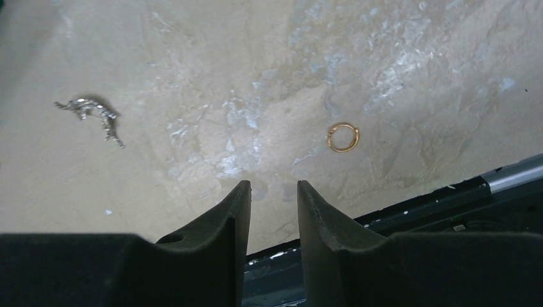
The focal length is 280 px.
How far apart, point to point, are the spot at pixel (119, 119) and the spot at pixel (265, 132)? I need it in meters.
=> 0.108 m
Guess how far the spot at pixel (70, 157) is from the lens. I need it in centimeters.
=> 22.1 cm
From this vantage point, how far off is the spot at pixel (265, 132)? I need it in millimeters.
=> 200 mm
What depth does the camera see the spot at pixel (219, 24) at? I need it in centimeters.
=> 16.9 cm
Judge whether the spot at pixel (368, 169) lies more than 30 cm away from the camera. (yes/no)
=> no
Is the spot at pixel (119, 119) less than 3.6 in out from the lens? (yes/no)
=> no
